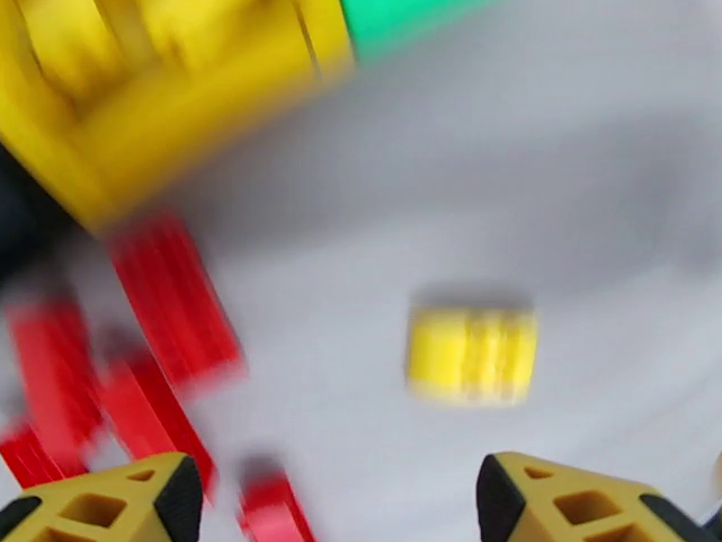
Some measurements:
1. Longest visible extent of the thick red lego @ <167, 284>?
~6.1 cm
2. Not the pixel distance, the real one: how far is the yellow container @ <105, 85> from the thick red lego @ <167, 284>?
~9.3 cm
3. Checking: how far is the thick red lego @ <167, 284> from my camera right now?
~17.4 cm
